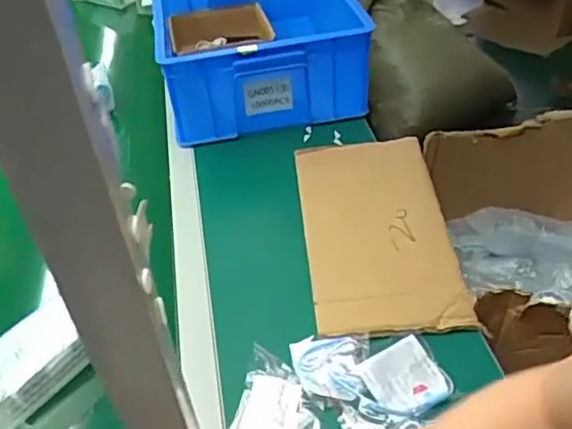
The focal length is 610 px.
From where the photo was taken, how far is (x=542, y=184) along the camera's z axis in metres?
1.023

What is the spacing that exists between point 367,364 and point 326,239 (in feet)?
0.591

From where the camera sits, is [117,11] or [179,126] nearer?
[179,126]

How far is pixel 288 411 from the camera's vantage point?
24.32 inches

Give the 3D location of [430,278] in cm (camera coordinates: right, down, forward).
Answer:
(17.6, 7.9, 76.4)

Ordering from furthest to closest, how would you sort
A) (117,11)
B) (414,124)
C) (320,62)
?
(414,124), (117,11), (320,62)

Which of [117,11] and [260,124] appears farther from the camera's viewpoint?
[117,11]

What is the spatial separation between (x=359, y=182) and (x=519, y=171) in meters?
0.305

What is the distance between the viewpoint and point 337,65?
3.223 ft

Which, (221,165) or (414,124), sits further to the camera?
(414,124)

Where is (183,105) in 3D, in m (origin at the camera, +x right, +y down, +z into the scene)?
(-0.168, -0.179, 0.992)

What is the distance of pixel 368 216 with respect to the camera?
0.831 metres

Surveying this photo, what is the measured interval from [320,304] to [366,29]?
1.512 feet

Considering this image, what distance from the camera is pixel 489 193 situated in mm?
1025

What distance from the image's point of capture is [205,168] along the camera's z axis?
1032mm

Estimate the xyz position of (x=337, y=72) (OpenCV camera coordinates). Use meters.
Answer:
(0.083, -0.229, 0.992)

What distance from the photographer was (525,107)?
2.286 meters

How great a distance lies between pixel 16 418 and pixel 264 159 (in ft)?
1.826

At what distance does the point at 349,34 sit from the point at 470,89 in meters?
1.486

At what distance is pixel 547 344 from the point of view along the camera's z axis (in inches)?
28.62

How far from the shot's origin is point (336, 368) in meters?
0.663

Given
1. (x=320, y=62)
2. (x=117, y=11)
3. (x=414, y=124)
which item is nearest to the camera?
(x=320, y=62)

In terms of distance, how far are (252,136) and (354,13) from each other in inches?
9.87
